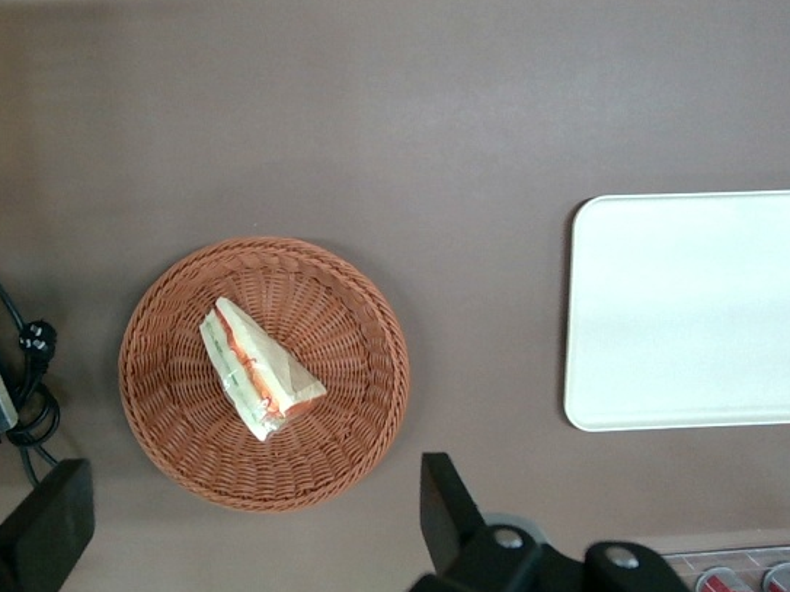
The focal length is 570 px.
Cropping away the half of the image without the part of the cream tray near (683, 310), which half would be kept, left or right?
right
If the cream tray near (683, 310) were pushed directly toward the centre of the photo, which way would it move in the image, left or right?
left
